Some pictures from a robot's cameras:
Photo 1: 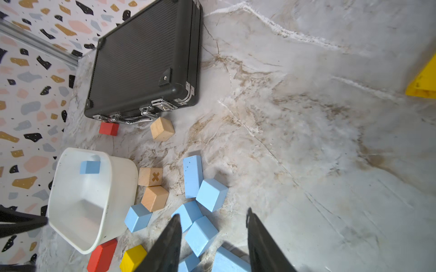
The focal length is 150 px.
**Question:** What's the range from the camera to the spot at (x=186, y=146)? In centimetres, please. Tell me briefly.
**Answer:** Close to 28.1 centimeters.

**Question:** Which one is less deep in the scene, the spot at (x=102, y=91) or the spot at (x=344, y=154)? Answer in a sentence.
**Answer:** The spot at (x=344, y=154) is closer to the camera.

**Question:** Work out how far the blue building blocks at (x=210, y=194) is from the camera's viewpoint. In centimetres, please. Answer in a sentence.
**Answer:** It's 20.9 centimeters away.

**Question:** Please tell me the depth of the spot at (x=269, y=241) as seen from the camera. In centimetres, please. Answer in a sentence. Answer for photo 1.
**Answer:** The depth is 7.1 centimeters.

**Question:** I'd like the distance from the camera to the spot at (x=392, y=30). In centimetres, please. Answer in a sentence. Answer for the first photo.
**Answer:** It's about 17.2 centimeters away.

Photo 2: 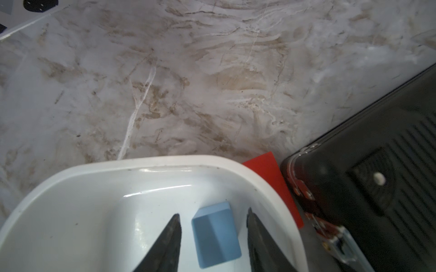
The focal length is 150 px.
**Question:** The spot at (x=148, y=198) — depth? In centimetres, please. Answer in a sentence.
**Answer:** The spot at (x=148, y=198) sits about 14.2 centimeters away.

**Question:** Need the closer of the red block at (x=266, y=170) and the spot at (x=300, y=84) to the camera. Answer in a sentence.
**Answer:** Pretty sure it's the red block at (x=266, y=170).

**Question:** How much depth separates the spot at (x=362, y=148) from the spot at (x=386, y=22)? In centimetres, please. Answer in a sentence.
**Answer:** I'd say 8.6 centimeters.

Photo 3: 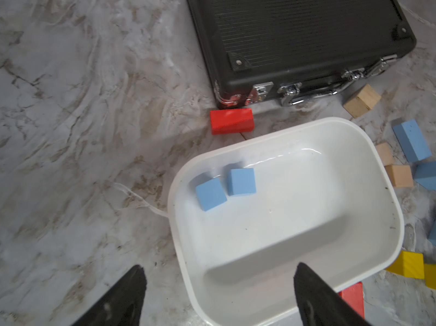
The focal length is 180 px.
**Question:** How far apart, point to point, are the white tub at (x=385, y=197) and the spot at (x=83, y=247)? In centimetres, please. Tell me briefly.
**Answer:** Looks like 35.8 centimeters.

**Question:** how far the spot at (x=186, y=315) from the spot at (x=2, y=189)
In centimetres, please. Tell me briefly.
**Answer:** Roughly 25.8 centimeters in a straight line.

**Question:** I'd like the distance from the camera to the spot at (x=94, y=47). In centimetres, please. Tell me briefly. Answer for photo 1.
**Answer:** Around 60.5 centimeters.

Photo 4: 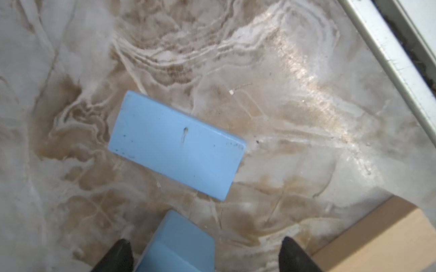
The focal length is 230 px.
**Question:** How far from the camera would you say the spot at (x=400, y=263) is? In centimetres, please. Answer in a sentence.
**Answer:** The depth is 11.3 centimeters.

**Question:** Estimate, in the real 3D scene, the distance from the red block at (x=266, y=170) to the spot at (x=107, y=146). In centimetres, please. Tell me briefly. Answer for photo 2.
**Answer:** Around 16.0 centimeters.

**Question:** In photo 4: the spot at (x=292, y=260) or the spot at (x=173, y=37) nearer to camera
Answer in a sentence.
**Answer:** The spot at (x=292, y=260) is nearer.

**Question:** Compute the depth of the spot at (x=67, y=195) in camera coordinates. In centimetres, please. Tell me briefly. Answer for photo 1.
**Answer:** Around 39.1 centimeters.

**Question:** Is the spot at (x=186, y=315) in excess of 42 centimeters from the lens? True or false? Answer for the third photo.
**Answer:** false

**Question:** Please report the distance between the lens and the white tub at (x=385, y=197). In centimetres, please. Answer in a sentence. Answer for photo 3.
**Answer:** It's about 21.0 centimeters away.

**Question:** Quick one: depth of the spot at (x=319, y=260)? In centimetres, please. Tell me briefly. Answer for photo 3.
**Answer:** Depth: 22.7 centimeters.

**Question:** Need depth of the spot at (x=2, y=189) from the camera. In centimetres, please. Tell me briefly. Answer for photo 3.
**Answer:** 21.8 centimeters from the camera.

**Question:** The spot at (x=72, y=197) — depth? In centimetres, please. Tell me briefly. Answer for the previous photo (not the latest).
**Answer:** About 22.5 centimeters from the camera.

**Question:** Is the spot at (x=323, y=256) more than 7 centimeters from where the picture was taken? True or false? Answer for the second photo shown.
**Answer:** true

